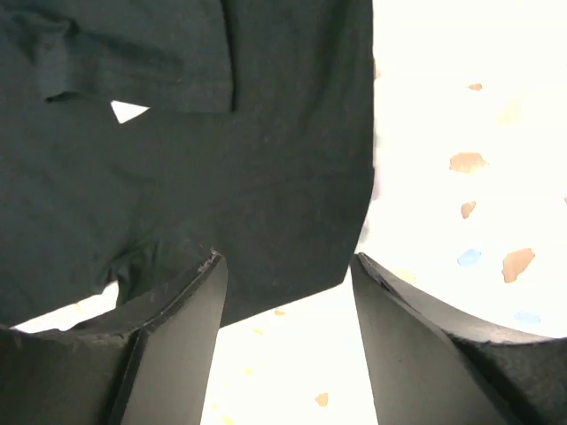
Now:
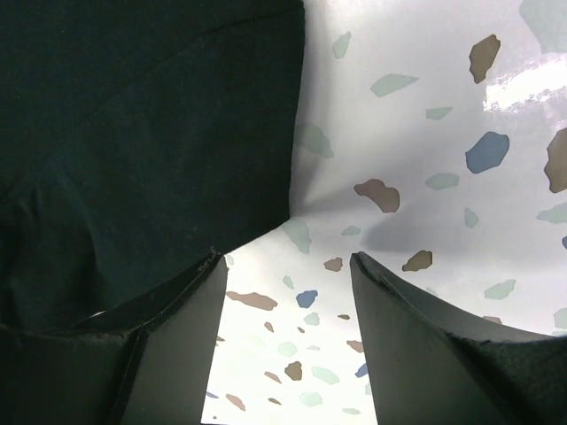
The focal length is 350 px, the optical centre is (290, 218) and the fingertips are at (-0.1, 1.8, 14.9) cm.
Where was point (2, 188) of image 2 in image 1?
[135, 237]
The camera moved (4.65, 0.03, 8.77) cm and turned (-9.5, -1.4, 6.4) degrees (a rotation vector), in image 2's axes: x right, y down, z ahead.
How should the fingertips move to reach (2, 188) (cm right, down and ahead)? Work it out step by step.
Match in image 1: (135, 237)
Lens distortion: small
Without the rotation = (135, 237) rotated by (9.5, 1.4, -6.4) degrees = (145, 196)
Shift in x = 145 - 2 = 143 px
Pixels from centre = 145 - 290 = -145 px
Depth = (focal length · move right - pixels from centre · move ahead) / shift = (350 · 4.65 - (-145) · 8.77) / 143 = (1627.5 - (-1271.65)) / 143 = 2899.15 / 143 = 20.3 cm
Right of the camera ≈ -17.0 cm
Down from the camera ≈ -1.8 cm
Offset = (right, down, depth) - fingertips = (-17.0, -1.8, 20.3) - (-0.1, 1.8, 14.9) = (-16.9, -3.6, 5.4) cm
Between the fingers? no
